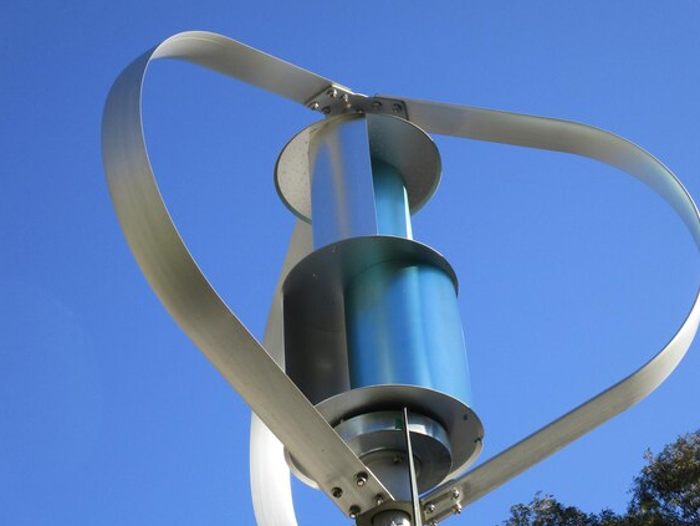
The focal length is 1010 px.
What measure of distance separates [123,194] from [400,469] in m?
1.91

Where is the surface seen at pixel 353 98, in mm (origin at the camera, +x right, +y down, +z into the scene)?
(25, -1089, 6690)

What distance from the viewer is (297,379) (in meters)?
5.81

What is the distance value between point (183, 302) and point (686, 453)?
17.9 metres

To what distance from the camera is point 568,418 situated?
497 cm

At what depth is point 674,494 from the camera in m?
19.8

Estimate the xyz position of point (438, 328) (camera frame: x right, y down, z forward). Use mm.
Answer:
(471, 351, 5375)

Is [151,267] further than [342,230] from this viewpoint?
No

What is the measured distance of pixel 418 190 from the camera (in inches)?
271

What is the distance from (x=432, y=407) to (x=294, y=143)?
8.16 feet

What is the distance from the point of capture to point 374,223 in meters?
5.76

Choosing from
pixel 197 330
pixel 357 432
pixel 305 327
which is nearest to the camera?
pixel 197 330

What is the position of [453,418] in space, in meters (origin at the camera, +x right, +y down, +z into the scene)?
(0.53, 0.79, 5.13)

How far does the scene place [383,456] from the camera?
5.02 meters

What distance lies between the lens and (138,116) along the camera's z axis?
467cm

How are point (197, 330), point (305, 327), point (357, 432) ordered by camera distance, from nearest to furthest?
1. point (197, 330)
2. point (357, 432)
3. point (305, 327)

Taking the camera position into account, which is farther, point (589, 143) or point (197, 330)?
point (589, 143)

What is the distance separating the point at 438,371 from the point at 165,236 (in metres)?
1.70

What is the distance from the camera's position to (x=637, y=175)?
6.41 m

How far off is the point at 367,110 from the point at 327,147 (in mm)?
441

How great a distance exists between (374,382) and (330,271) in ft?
2.73

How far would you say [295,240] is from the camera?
7.34 meters

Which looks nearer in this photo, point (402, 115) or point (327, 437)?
point (327, 437)
